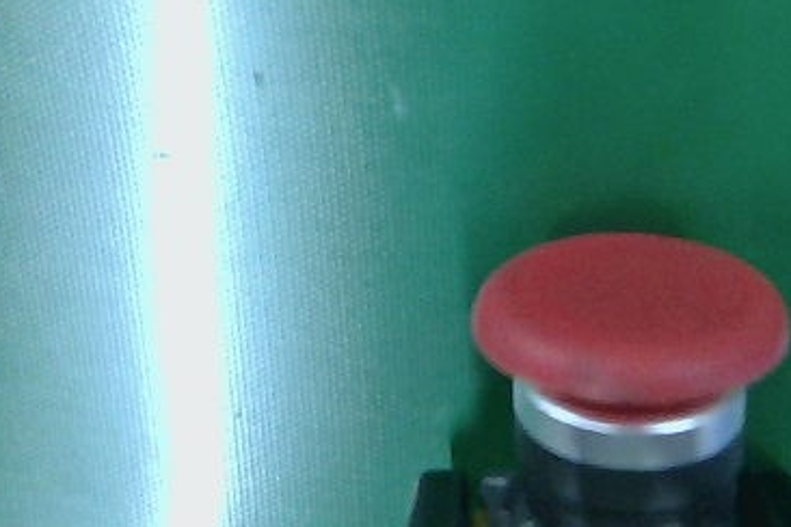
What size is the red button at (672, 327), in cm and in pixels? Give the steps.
Actual size ≈ 3.9 cm
Edge pixels: (474, 327), (789, 327)
Apparent size = 789 − 474 = 315 px
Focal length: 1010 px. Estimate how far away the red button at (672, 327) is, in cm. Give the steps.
Distance from the camera = focal length × actual size / apparent size = 1010 × 3.9 / 315 = 12.5 cm
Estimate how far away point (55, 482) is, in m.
0.165
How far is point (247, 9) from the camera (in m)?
0.142
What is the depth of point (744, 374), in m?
0.120
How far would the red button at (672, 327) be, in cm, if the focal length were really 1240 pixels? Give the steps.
Distance from the camera = focal length × actual size / apparent size = 1240 × 3.9 / 315 = 15.4 cm
